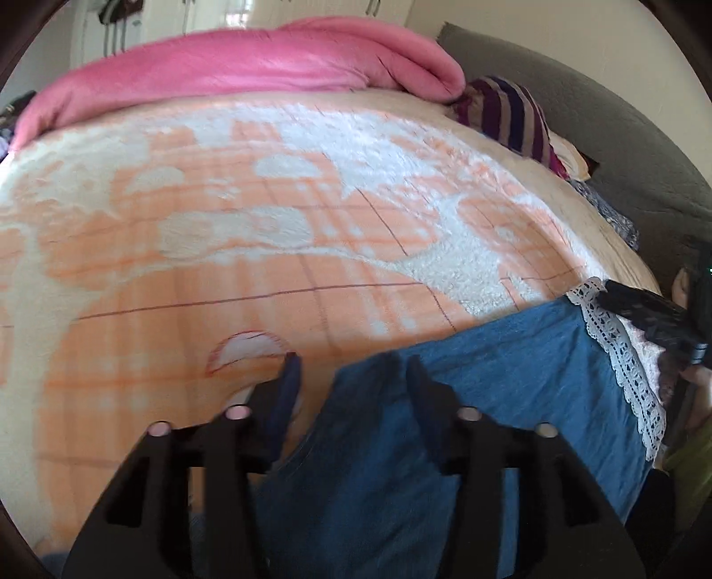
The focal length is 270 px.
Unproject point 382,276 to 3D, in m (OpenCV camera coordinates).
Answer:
(0.019, -0.011, 0.175)

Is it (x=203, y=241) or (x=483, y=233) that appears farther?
(x=483, y=233)

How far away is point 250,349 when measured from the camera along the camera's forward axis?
0.12 m

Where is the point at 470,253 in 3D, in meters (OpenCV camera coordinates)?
(0.100, -0.035, 0.218)

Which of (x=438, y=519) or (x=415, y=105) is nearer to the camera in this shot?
(x=438, y=519)

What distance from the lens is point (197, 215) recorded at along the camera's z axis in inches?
6.64

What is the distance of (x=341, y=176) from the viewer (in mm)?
244

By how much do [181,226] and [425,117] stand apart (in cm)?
70.3

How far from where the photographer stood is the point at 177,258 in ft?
0.47

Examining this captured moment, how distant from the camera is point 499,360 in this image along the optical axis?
0.15 meters

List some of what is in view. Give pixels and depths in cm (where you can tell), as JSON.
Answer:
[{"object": "white lace hem", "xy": [623, 361]}, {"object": "striped purple pillow", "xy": [511, 116], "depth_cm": 68.7}, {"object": "rolled pink duvet", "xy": [244, 62]}, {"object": "grey headboard", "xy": [623, 156]}]

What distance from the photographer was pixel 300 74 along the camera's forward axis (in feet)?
1.63

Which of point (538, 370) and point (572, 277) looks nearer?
point (538, 370)

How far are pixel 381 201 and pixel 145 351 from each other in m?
0.21

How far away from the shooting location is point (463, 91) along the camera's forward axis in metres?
0.87

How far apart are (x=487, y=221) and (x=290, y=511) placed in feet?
0.98

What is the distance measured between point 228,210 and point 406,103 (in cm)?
81.4

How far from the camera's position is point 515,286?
0.21 m
